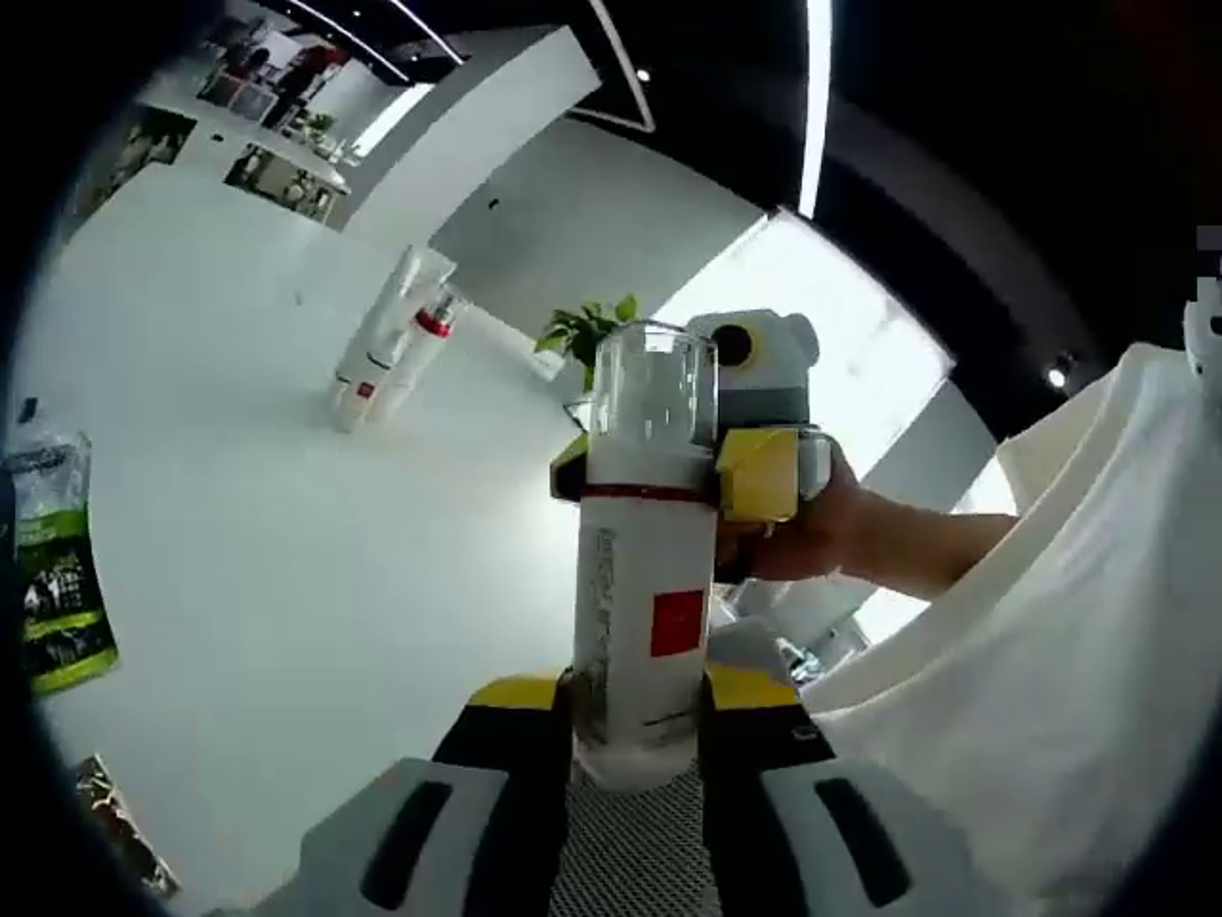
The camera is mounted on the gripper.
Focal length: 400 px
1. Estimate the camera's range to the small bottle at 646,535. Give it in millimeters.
92 millimeters
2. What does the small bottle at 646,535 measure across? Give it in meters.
0.03 meters
